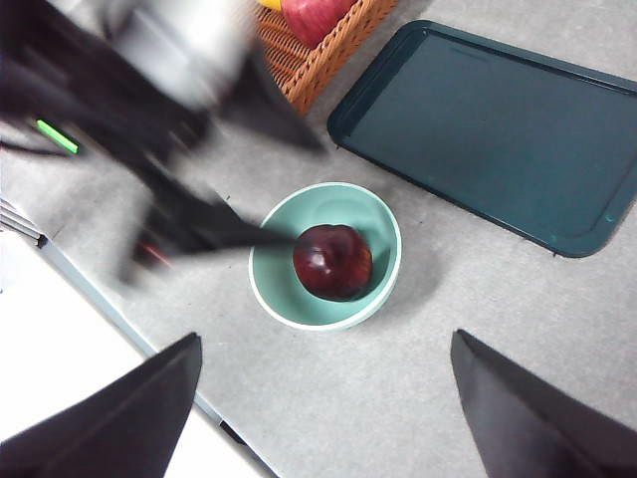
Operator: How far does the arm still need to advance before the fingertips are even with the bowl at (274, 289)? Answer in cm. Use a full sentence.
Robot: Along the gripper's pointing direction, the bowl lies ahead of the fingertips by 21.6 centimeters.
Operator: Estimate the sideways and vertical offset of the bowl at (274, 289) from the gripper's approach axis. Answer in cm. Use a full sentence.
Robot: To line the gripper up with the bowl at (274, 289) in its own frame, it should move 4.2 centimeters left and 9.7 centimeters down.
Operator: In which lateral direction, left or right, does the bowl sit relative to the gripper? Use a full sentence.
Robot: The side of the gripper that the bowl is on is the left.
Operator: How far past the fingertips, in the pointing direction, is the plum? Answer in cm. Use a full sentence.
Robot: The gripper's remaining advance to be level with the plum is 19.1 centimeters.
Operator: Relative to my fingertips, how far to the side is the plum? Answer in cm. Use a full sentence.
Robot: To be in line with the plum, the fingertips should slide 0.5 centimeters right.
